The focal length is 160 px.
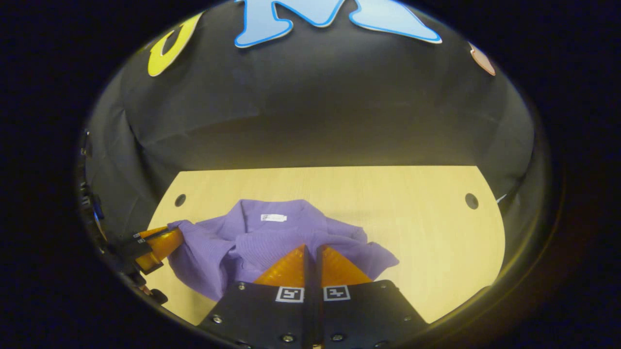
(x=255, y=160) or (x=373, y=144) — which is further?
(x=255, y=160)

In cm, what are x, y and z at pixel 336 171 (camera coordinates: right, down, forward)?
(6.5, -2.0, 39.9)

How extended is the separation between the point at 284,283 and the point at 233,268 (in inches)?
7.86

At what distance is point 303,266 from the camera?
0.324ft

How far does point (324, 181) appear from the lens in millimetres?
382

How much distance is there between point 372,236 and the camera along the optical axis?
26.6 cm

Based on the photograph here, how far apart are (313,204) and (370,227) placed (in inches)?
5.34

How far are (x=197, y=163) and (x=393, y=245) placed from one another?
0.642 metres

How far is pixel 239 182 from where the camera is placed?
41.6 centimetres

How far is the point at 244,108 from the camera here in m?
0.280

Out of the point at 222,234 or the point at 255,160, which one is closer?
the point at 222,234

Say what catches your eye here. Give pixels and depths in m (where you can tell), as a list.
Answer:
- garment (272, 232)
- table (412, 218): 0.275 m

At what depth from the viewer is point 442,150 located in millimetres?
302

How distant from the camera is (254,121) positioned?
305mm

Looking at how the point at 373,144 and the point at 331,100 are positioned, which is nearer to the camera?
the point at 331,100

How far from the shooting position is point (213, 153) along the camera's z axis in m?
0.406

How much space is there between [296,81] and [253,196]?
1.024 feet

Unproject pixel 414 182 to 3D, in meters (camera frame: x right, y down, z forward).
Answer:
(0.264, 0.011, 0.339)
